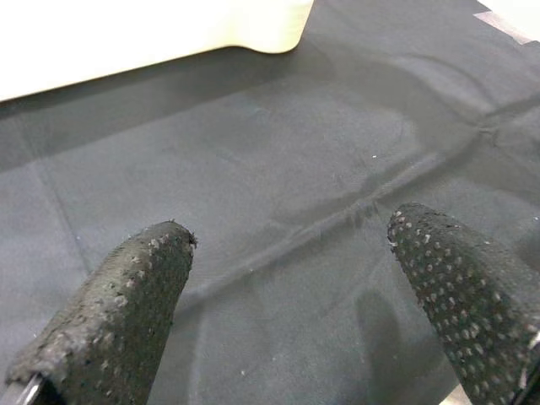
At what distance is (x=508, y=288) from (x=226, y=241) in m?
0.150

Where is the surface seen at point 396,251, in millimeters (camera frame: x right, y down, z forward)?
(35, 14, 97)

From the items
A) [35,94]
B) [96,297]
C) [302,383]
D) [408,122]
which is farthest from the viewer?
[408,122]

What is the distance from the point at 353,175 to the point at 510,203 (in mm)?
127

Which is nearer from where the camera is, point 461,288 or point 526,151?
point 461,288

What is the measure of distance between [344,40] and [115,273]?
0.352 m

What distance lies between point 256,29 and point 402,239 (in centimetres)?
24.1

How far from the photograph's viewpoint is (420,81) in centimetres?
33.6

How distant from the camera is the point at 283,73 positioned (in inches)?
11.57

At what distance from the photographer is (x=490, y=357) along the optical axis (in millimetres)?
64

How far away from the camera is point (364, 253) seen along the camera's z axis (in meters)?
0.210

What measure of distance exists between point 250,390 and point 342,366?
0.152ft

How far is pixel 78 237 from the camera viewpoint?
0.175 meters

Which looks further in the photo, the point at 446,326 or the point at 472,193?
the point at 472,193

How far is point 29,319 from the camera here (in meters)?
0.147

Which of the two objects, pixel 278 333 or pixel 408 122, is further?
pixel 408 122

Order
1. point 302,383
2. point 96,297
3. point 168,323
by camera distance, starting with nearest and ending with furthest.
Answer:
point 96,297, point 168,323, point 302,383

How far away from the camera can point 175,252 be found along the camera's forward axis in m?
0.085

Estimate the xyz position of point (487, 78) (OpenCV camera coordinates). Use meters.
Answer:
(0.230, -0.133, 0.367)

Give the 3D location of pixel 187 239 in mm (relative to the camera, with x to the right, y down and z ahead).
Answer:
(-23, 10, 94)

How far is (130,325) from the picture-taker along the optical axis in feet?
0.207

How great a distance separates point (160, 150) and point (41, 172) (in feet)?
0.220

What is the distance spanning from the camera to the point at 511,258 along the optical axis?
0.069 m
